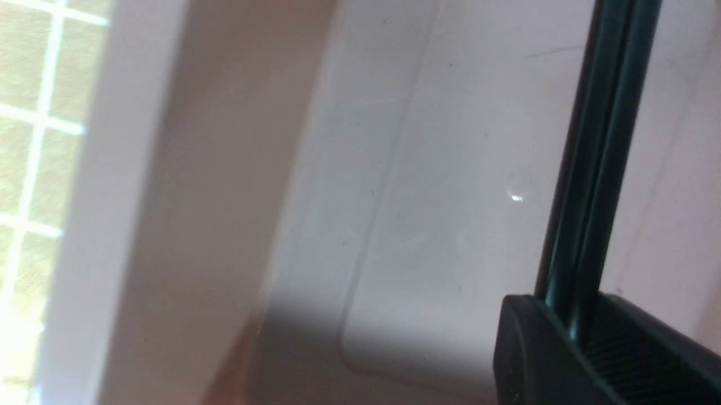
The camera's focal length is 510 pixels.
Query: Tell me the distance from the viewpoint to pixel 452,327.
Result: From the lens, pixel 452,327 is about 203 mm away.
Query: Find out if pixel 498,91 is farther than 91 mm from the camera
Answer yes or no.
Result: yes
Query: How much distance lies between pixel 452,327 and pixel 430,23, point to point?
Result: The distance separating pixel 452,327 and pixel 430,23 is roughly 117 mm.
